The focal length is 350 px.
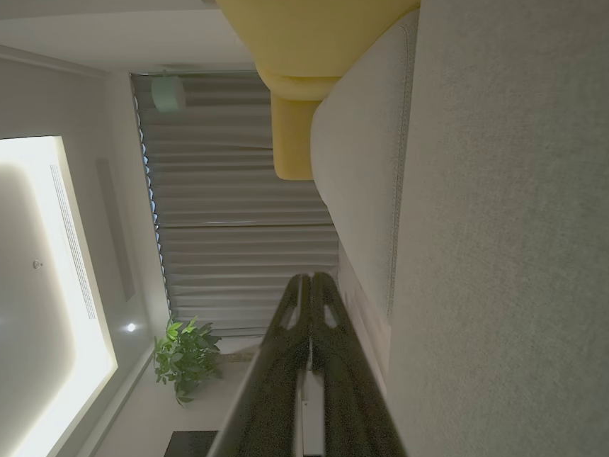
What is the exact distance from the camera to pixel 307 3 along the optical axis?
0.588 metres

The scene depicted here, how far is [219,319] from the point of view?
4.191m

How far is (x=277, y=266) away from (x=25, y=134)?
253.0 cm

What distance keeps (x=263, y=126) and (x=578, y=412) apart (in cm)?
370.6

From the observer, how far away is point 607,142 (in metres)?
0.134

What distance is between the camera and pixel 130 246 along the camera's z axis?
3828 millimetres

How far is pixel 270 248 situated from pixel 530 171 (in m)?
3.850

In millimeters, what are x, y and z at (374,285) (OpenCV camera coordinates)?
(138, 113, 675)

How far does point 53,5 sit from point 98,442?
307.0 centimetres

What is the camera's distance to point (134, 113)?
3.476m

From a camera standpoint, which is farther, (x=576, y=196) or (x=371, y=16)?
(x=371, y=16)

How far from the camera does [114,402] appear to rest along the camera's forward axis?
10.513ft

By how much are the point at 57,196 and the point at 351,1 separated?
9.778 ft

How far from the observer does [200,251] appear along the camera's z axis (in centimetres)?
396.6

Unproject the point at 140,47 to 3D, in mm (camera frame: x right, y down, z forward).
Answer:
(-1072, -1178, 2364)

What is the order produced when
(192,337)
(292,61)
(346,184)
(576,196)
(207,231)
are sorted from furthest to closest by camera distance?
(207,231) → (192,337) → (292,61) → (346,184) → (576,196)

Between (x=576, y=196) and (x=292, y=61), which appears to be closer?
(x=576, y=196)

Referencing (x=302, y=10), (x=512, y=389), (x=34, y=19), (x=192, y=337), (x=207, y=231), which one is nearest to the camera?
(x=512, y=389)

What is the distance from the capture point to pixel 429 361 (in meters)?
0.292

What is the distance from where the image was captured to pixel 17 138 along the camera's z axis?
2401 millimetres

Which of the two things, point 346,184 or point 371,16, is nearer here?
point 371,16

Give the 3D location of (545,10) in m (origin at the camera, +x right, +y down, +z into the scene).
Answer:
(0.115, -0.104, 0.169)

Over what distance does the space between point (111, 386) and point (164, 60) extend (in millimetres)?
2949
